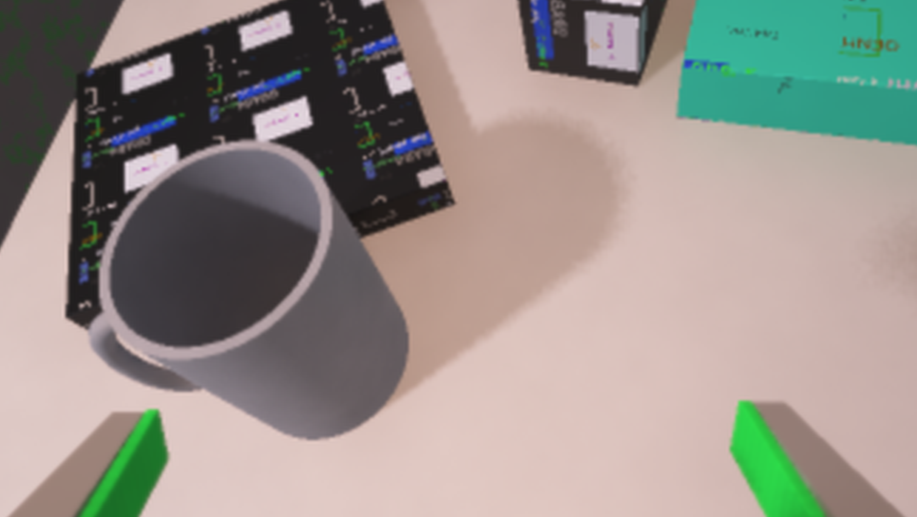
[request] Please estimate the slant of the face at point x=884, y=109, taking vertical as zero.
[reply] 0°
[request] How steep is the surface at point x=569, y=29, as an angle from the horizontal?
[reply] 90°
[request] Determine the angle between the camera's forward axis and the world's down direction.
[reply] 30°
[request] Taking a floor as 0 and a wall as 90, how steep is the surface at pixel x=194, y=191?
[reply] 90°
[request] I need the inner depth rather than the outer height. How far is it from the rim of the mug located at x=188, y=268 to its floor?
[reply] 11.9 cm
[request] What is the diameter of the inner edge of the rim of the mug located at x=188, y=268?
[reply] 8.7 cm
